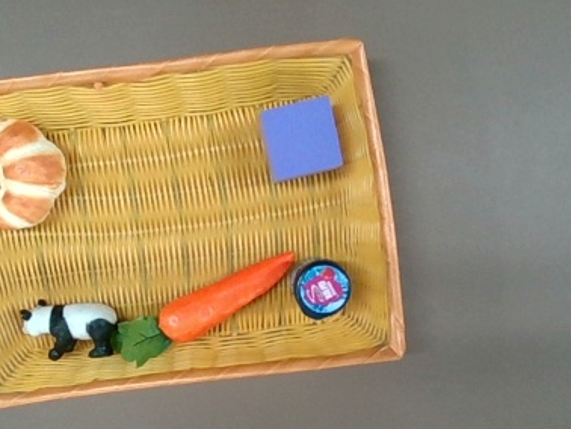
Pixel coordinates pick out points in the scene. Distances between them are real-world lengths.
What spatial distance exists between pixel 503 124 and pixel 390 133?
0.368 ft

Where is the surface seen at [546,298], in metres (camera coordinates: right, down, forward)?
(0.264, 0.085, 0.592)

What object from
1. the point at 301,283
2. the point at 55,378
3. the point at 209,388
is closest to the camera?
the point at 301,283

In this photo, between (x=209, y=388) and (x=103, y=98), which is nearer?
(x=103, y=98)

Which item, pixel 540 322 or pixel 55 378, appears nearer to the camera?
pixel 55 378

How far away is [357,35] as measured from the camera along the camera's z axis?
58.4cm

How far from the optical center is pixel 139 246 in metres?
0.567

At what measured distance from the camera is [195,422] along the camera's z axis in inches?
22.63

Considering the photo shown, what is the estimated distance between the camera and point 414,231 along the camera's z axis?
0.586 metres

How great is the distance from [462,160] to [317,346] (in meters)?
0.232

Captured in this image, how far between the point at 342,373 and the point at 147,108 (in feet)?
1.050

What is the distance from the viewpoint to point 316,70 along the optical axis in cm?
53.8

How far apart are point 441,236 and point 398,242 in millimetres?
44

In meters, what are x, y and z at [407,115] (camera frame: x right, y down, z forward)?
(0.118, -0.095, 0.585)

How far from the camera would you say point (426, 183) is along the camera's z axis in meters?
0.586

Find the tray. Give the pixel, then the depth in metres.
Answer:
(115, 240), 0.566 metres

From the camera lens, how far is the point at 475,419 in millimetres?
588

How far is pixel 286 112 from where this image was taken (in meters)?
0.512
